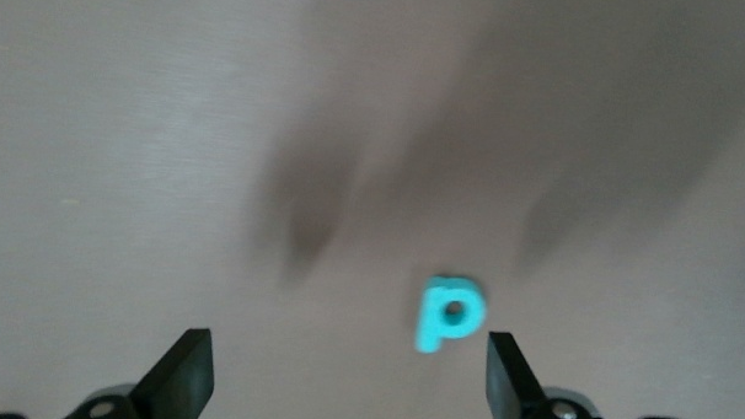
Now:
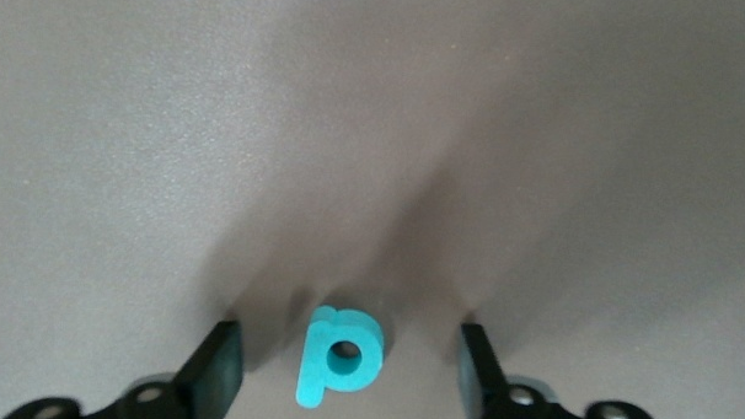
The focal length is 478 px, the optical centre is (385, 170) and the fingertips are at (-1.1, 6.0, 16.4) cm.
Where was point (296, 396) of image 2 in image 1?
[416, 345]
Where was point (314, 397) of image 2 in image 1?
[431, 345]
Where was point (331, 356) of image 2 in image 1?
[443, 313]
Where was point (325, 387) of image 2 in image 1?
[440, 336]
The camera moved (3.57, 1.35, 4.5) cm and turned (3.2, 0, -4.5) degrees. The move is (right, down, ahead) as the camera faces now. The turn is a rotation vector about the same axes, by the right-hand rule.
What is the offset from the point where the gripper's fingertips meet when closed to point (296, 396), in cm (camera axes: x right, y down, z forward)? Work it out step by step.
Match in image 1: (416, 345)
Lens distortion: small
With the camera's turn undone = (416, 345) rotated by (-3.2, 0, 4.5) degrees = (401, 378)
Disparity in x = 401 - 296 = 105 px
Pixels from centre = 401 - 385 = 16 px
Depth = (focal length * move right - pixels from centre * move ahead) / disparity = (478 * 3.57 - 16 * 4.5) / 105 = (1706.46 - 72) / 105 = 1634.46 / 105 = 15.6 cm
Right of the camera = (x - centre x) * depth / focal length = (296 - 385) * 15.6 / 478 = -2.9 cm
Down from the camera = (y - centre y) * depth / focal length = (396 - 170) * 15.6 / 478 = 7.4 cm
From the fingertips = (right, down, depth) - fingertips = (-2.9, 7.4, 15.6) - (-1.1, 6.0, 16.4) = (-1.8, 1.4, -0.8) cm
Between the fingers? maybe
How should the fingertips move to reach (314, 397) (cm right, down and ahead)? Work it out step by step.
Match in image 1: (431, 345)
Lens distortion: small
With the camera's turn undone = (431, 345) rotated by (-3.2, 0, 4.5) degrees = (417, 379)
Disparity in x = 417 - 314 = 103 px
Pixels from centre = 417 - 385 = 32 px
Depth = (focal length * move right - pixels from centre * move ahead) / disparity = (478 * 3.57 - 32 * 4.5) / 103 = (1706.46 - 144) / 103 = 1562.46 / 103 = 15.2 cm
Right of the camera = (x - centre x) * depth / focal length = (314 - 385) * 15.2 / 478 = -2.3 cm
Down from the camera = (y - centre y) * depth / focal length = (397 - 170) * 15.2 / 478 = 7.2 cm
From the fingertips = (right, down, depth) - fingertips = (-2.3, 7.2, 15.2) - (-1.1, 6.0, 16.4) = (-1.2, 1.2, -1.2) cm
Between the fingers? maybe
